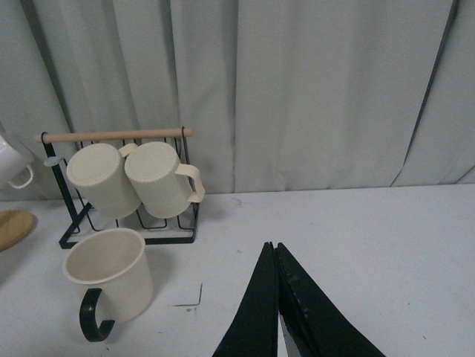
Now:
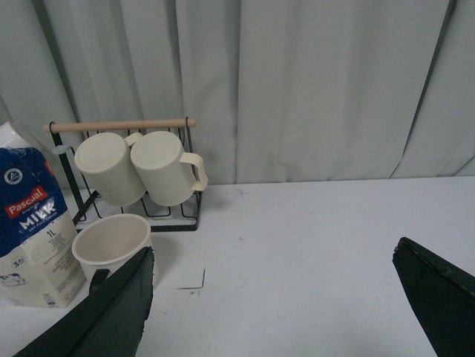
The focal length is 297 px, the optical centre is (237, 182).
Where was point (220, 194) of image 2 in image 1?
[218, 204]
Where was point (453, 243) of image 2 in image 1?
[458, 255]
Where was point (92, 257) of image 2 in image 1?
[83, 276]
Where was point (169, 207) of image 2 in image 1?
[165, 219]
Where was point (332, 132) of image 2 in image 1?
[332, 140]
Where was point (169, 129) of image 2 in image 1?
[165, 139]
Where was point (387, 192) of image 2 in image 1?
[389, 201]
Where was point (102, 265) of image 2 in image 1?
[94, 285]
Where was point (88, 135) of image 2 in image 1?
[82, 146]
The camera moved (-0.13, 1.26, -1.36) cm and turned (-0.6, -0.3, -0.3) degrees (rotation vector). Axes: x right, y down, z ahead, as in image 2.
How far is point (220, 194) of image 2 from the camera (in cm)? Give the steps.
Same point in image 1: (218, 204)
Lens distortion: small
Corrected for the turn = (218, 204) rotated by (0.6, 0.3, 0.3) degrees = (219, 201)
Parallax in y = 201 - 194 = 7 px, too small to triangulate
Depth ≈ 60.9 cm
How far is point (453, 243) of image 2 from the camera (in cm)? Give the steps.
Same point in image 1: (458, 255)
Lens distortion: small
Corrected for the turn = (458, 255) rotated by (0.6, 0.3, 0.3) degrees = (459, 253)
Parallax in y = 253 - 243 = 10 px
Pixels from centre = 253 - 182 = 71 px
Depth = (focal length * move down - pixels from centre * move ahead) / parallax = (297 * 1.26 - 71 * (-1.36)) / 10 = (374.22 - (-96.56)) / 10 = 470.78 / 10 = 47.1 cm
